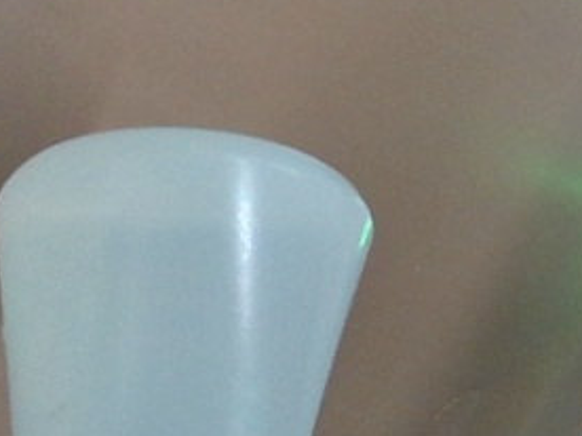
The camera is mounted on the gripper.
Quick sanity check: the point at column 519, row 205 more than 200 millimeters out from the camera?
Yep.

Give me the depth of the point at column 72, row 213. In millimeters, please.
128 millimeters.

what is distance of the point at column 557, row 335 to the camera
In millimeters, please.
640 millimeters.

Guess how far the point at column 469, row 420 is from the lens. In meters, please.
0.616 meters.

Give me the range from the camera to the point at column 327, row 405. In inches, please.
18.8 inches.

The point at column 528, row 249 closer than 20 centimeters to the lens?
Nope.

